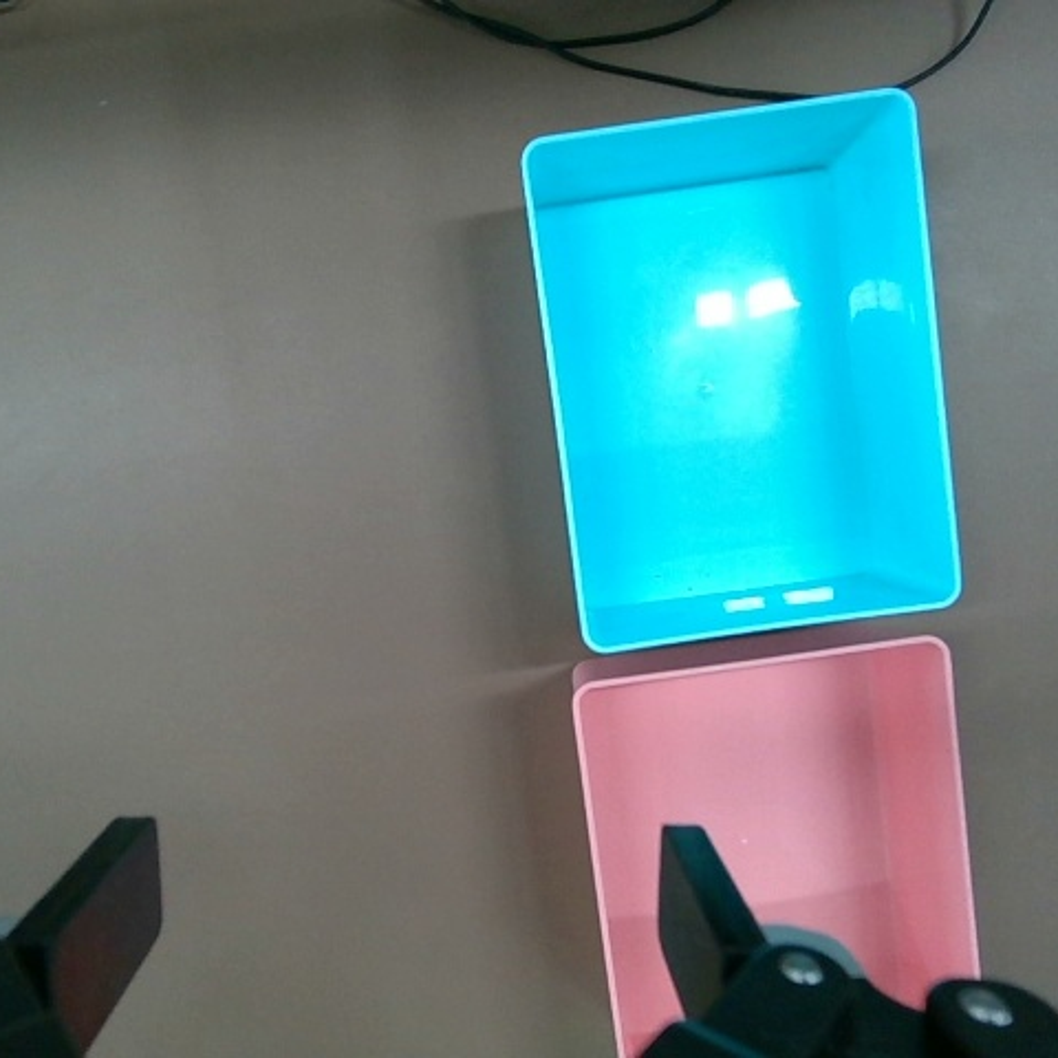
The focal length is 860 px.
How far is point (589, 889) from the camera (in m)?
0.648
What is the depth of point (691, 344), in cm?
62.7
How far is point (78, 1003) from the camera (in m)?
0.120
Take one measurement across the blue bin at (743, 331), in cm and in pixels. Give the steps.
Actual span ≈ 25.5 cm
Opposite edges: (552, 396), (939, 346)
Span in the image = √((939 − 552)² + (396 − 346)²) = 390 px
